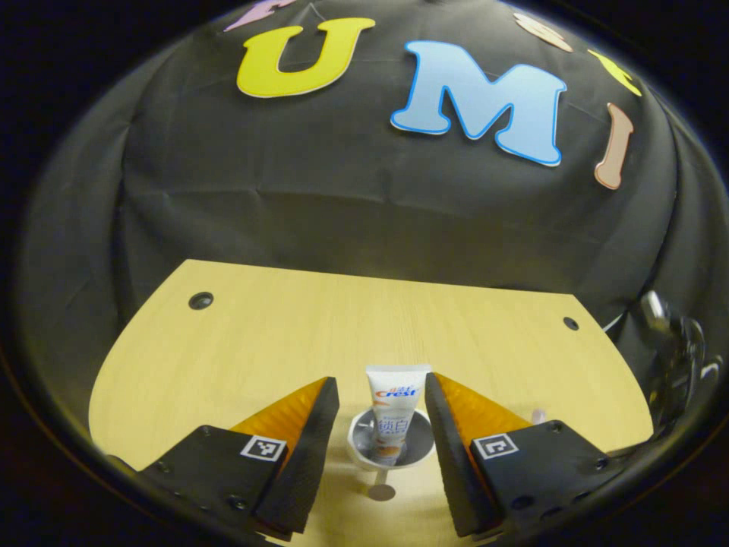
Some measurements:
(1) is the point at column 459, row 241 nearer to camera compared to the point at column 410, row 156
Solution: no
(2) Determine whether the point at column 211, row 128 is positioned farther from the camera than the point at column 251, row 251.
Solution: no
(3) Is the point at column 497, row 314 nearer than 100cm to the camera or not?
Solution: yes
